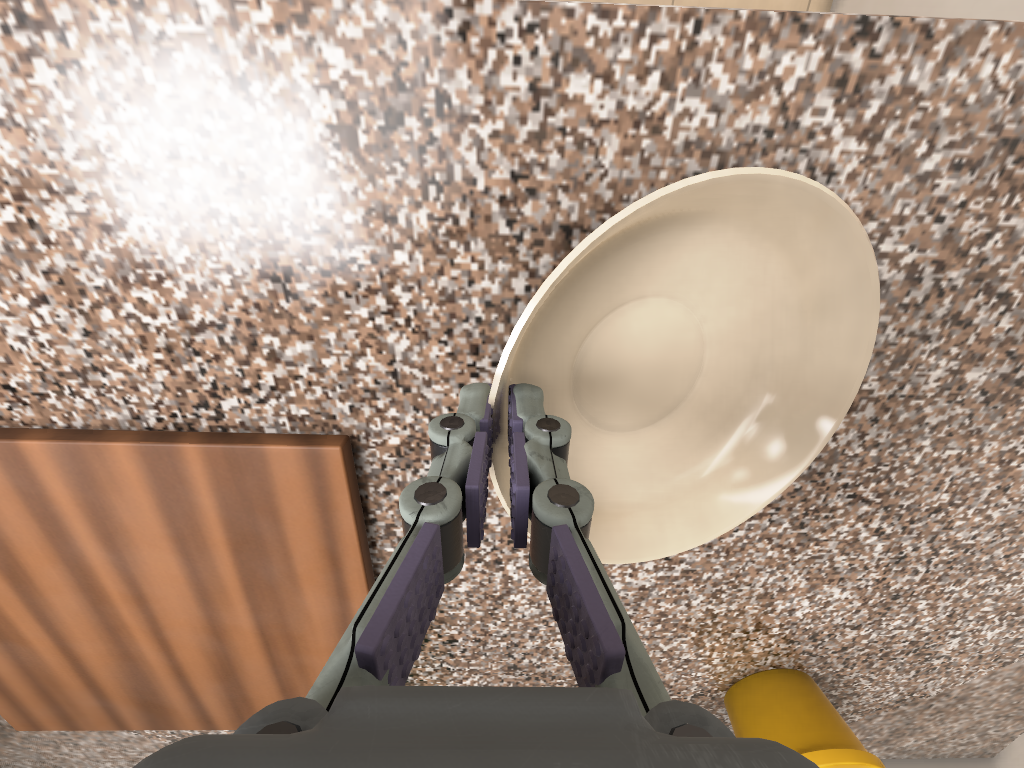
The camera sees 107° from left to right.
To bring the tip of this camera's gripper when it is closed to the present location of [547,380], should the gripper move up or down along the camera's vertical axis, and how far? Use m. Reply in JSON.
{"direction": "up", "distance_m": 0.019}

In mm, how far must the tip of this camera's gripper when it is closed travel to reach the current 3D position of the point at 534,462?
35

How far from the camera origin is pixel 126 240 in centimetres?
18.2

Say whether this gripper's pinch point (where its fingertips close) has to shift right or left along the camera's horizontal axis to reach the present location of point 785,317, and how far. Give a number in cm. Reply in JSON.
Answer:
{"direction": "right", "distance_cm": 13.9}

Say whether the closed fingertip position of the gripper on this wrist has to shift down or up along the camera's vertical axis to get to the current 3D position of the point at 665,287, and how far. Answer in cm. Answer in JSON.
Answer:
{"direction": "up", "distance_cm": 6.2}

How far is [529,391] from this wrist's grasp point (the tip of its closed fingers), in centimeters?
1.8

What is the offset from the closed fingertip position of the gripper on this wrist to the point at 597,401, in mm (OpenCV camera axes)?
(49, -8, 62)

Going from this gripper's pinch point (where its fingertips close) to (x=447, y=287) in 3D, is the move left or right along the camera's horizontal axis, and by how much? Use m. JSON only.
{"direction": "left", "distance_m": 0.029}

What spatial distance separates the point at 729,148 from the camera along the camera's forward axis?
0.557 feet

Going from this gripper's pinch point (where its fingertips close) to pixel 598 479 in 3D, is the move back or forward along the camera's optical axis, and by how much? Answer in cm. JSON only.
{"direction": "forward", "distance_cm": 7.4}

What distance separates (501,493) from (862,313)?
173mm

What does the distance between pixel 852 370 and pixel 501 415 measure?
16.6 cm

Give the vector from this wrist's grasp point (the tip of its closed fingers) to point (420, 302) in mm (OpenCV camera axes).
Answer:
(-43, -59, 58)

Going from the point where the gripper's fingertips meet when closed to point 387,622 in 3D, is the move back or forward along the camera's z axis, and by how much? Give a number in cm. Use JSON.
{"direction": "back", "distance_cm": 7.4}

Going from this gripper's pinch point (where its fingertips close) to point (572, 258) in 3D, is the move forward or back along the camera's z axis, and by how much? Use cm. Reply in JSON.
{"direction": "back", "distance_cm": 2.0}

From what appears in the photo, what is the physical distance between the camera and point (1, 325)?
0.651 ft

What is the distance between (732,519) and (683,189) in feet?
0.563

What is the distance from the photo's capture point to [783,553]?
0.931 ft

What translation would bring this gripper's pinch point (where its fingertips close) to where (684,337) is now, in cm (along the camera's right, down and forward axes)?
(9.3, -4.1, 5.8)

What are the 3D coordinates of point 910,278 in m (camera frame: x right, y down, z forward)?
(0.205, -0.054, 0.197)
